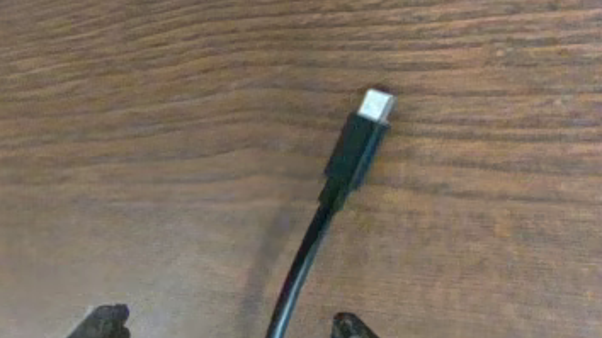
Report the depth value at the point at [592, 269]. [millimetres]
I'd estimate 131 millimeters.
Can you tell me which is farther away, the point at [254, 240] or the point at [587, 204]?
It's the point at [254, 240].
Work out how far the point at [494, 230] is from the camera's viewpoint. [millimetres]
138 millimeters or so.
